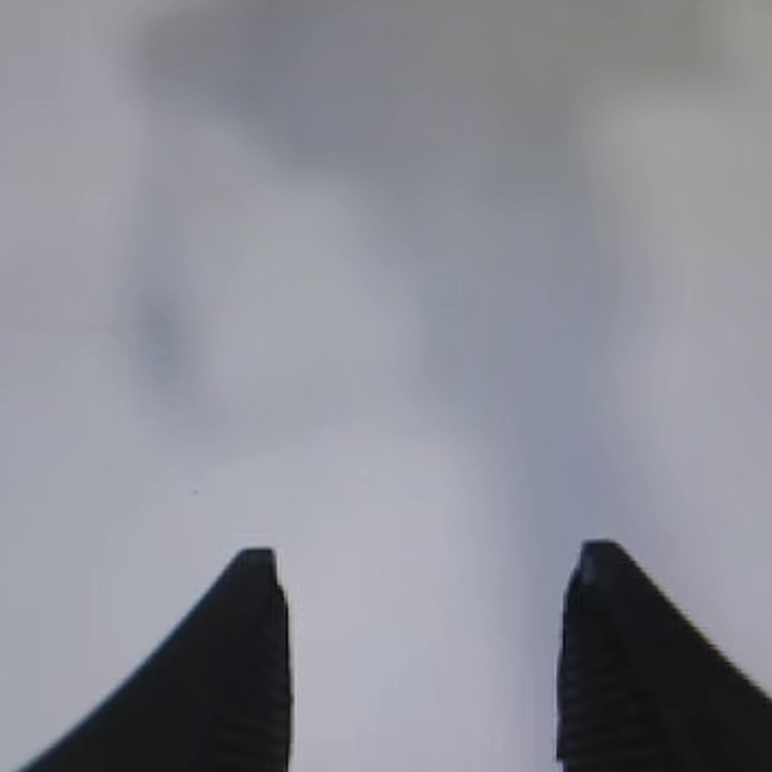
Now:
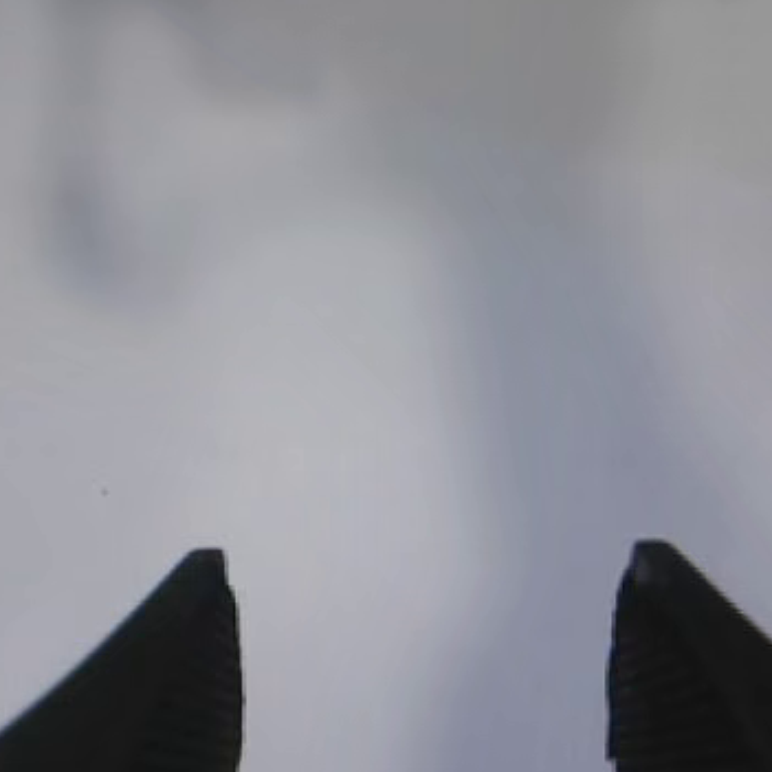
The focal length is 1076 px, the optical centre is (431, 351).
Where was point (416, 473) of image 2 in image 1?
[479, 490]
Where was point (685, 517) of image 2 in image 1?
[706, 544]
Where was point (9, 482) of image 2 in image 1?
[139, 475]
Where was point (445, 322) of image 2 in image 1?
[510, 361]
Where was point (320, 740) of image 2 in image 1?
[380, 728]
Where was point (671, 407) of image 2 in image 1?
[697, 446]
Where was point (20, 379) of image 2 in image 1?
[158, 387]
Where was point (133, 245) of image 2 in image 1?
[261, 282]
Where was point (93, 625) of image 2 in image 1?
[194, 607]
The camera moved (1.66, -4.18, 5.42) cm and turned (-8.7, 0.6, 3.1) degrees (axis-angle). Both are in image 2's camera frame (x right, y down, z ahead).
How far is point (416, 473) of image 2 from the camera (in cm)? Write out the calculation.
Same point in image 1: (479, 490)
Lens distortion: small
Corrected for the turn = (479, 490) rotated by (8.7, -0.6, -3.1) degrees = (470, 323)
Parallax in y = 323 - 473 = -150 px
Pixels from centre = 323 - 351 = -28 px
Depth = (focal length * move down - pixels from centre * move ahead) / parallax = (1076 * (-4.18) - (-28) * 5.42) / (-150) = (-4497.68 - (-151.76)) / (-150) = -4345.92 / (-150) = 29.0 cm
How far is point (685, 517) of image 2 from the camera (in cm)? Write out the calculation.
Same point in image 1: (706, 544)
Lens distortion: small
Corrected for the turn = (706, 544) rotated by (8.7, -0.6, -3.1) degrees = (696, 364)
Parallax in y = 364 - 517 = -153 px
Pixels from centre = 364 - 351 = 13 px
Depth = (focal length * move down - pixels from centre * move ahead) / parallax = (1076 * (-4.18) - 13 * 5.42) / (-153) = (-4497.68 - 70.46) / (-153) = -4568.14 / (-153) = 29.9 cm
